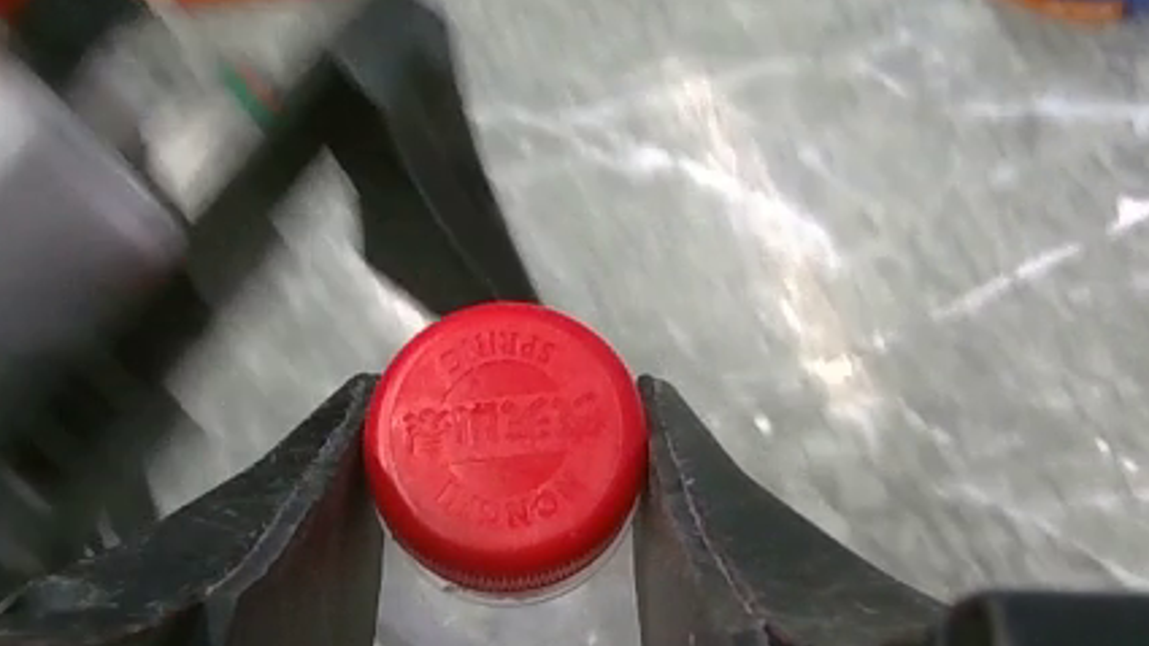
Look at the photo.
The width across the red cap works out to 3.1 centimetres.
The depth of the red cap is 12.1 centimetres.
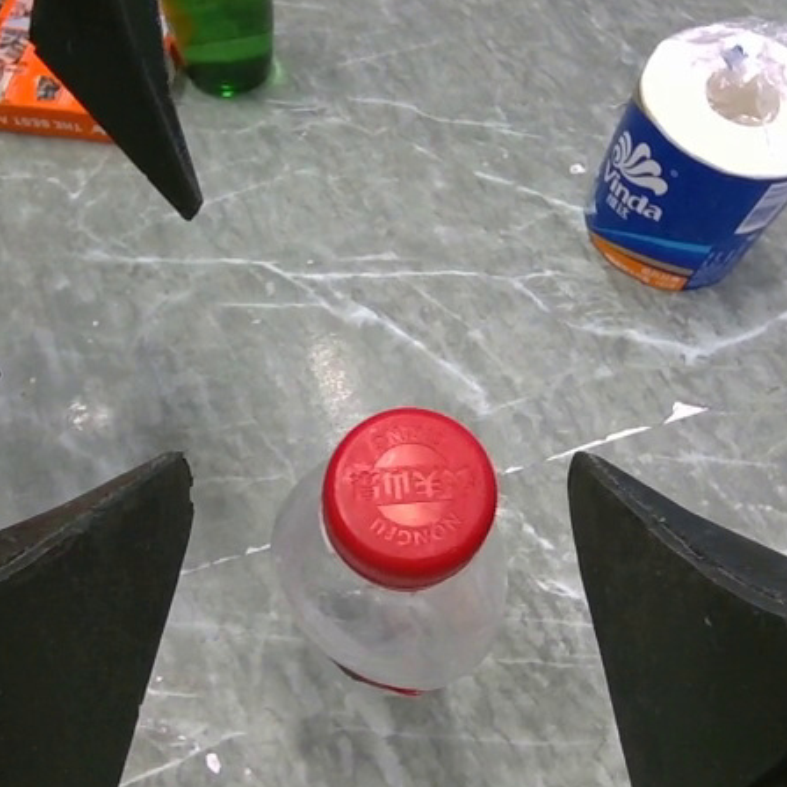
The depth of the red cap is 12.0 centimetres.
